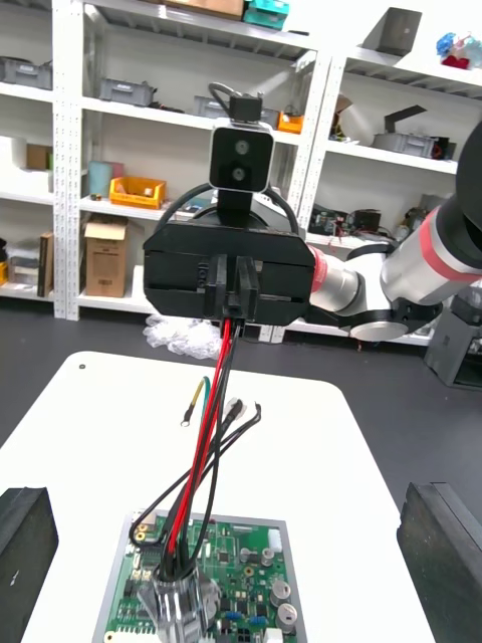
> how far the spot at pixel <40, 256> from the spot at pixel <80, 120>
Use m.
0.90
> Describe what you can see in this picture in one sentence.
A robot arm's gripper holds a bundle of red and black wires above a green circuit board on a white table, with storage shelves in the background.
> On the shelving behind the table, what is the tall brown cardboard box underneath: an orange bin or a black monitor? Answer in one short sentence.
The cardboard box is on the shelf below the orange bin.
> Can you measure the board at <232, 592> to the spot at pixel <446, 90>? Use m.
3.44
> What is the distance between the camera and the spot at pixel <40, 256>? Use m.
2.60
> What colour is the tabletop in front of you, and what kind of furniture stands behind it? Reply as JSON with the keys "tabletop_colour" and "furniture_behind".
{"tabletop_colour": "white", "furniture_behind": "storage shelves"}
